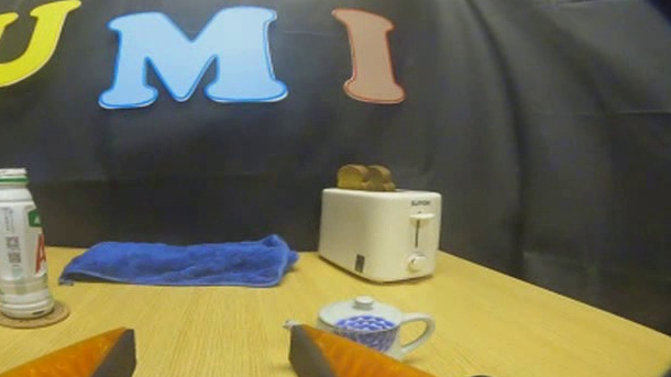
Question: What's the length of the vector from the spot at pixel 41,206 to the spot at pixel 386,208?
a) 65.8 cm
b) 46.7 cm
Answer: a) 65.8 cm

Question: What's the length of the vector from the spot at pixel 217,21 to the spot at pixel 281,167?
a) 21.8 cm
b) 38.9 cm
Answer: b) 38.9 cm

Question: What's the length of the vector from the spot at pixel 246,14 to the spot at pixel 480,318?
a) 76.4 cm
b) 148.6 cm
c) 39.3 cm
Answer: a) 76.4 cm

